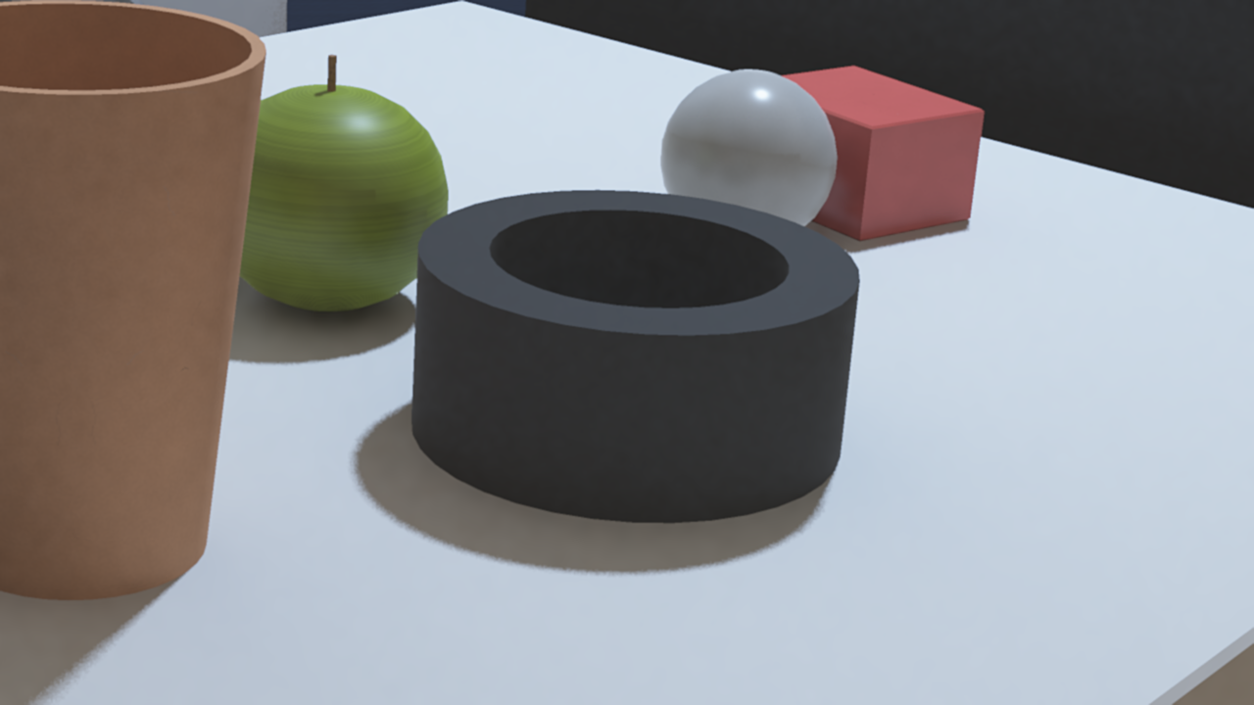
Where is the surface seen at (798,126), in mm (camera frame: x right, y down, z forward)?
(54, -70, 725)

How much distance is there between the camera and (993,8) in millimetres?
950

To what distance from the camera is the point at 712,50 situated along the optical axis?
3.437 feet

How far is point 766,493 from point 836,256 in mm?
72

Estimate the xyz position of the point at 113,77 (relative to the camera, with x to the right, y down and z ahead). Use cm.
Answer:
(-11.5, -6.1, 52.0)

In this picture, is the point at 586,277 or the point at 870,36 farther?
the point at 870,36

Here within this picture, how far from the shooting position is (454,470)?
1.868 feet

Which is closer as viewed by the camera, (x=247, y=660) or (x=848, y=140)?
(x=247, y=660)

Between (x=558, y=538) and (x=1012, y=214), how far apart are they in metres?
0.32

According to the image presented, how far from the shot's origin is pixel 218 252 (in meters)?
0.48

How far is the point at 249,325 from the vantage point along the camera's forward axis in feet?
2.16

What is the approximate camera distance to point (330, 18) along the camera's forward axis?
10.162 feet

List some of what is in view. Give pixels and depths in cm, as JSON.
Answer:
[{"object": "box", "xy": [894, 154], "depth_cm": 76.4}]

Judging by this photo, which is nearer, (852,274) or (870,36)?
(852,274)

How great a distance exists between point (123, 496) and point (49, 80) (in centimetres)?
9.8

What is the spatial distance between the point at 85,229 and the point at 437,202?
206 mm

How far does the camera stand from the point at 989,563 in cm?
54.6

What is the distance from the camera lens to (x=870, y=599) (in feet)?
1.72
